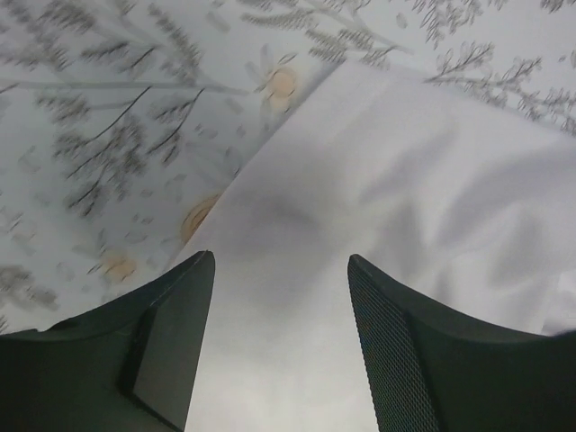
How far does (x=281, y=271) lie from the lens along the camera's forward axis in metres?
0.176

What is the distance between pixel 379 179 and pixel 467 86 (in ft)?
0.184

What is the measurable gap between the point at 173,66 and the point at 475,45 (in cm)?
12.8

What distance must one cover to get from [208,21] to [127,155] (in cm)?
6.1

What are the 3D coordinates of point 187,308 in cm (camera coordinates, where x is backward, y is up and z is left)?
(-11.3, -2.9, 3.0)

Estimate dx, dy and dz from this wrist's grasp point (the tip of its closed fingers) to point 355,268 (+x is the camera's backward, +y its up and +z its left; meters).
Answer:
(0.015, -0.001, -0.030)

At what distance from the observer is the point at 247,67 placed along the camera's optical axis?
13.9 cm

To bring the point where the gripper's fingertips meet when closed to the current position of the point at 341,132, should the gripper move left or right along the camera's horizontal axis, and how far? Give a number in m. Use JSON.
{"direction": "right", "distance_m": 0.028}

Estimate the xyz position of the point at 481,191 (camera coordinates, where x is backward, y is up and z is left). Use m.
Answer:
(-0.178, 0.014, -0.102)

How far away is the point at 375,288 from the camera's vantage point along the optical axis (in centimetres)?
10.5

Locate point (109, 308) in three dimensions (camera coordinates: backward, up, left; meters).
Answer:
(-0.087, -0.022, 0.043)

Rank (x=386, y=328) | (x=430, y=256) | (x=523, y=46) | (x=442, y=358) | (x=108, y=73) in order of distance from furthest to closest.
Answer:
(x=430, y=256)
(x=523, y=46)
(x=108, y=73)
(x=386, y=328)
(x=442, y=358)

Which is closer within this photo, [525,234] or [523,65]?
[523,65]

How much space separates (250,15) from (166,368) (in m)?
0.125

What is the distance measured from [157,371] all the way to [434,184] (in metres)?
0.146

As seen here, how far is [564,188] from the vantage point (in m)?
0.186

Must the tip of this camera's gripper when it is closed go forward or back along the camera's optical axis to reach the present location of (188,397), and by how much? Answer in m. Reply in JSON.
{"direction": "back", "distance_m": 0.034}

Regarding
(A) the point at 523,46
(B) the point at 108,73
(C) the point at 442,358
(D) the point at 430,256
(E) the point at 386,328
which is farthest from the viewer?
(D) the point at 430,256

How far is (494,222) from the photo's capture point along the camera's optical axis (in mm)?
187

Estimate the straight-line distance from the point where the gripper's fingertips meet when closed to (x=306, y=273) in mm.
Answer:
34

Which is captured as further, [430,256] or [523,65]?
[430,256]

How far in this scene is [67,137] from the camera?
0.453 ft

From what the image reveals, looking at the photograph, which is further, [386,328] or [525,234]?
[525,234]

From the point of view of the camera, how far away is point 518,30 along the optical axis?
151 millimetres

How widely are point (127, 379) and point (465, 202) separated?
171mm

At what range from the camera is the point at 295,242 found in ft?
0.563

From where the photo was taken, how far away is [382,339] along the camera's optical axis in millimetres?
98
